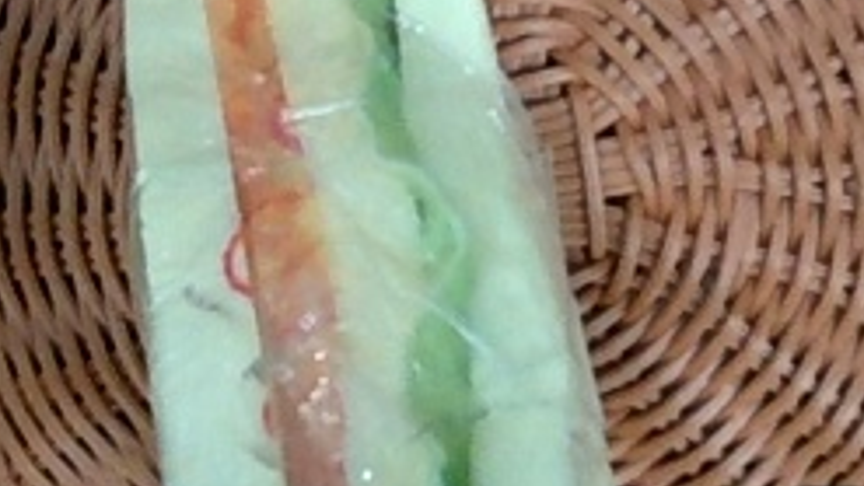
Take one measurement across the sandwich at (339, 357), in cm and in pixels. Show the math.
Actual size ≈ 5.1 cm
Edges: (148, 378), (583, 331)
Apparent size = √((583 - 148)² + (378 - 331)²) = 438 px
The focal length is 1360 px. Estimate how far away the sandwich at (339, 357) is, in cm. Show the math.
Depth = focal length × actual size / apparent size = 1360 × 5.1 / 438 = 15.8 cm
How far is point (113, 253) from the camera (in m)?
0.239
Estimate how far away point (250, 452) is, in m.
0.145
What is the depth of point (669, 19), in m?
0.230
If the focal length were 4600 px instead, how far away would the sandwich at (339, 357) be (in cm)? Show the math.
Depth = focal length × actual size / apparent size = 4600 × 5.1 / 438 = 53.6 cm
